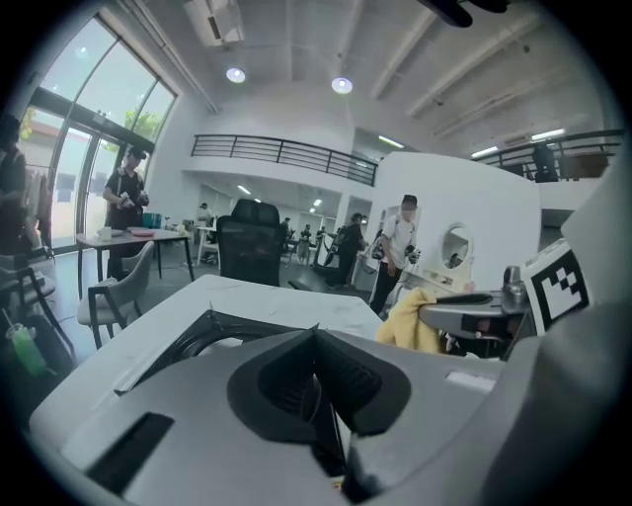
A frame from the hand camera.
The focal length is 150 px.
**Where along the depth axis is the cloth at x=415, y=319, counting from the camera, in cm? Return JSON.**
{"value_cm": 17}

**distance from camera to pixel x=198, y=213, in cm? Return JSON.**
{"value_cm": 452}

**From this vantage point, how far off is pixel x=424, y=161, in cm? Return JSON.**
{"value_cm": 217}

**depth from camera for pixel x=278, y=230
Report lengths in cm. Return JSON.**
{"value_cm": 112}

**Taking depth into account, what's the distance between pixel x=424, y=161 and the cloth at x=415, y=319, in cm? Return JSON.**
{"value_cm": 334}

**distance from camera to pixel x=271, y=158, in cm? Return JSON.**
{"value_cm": 378}

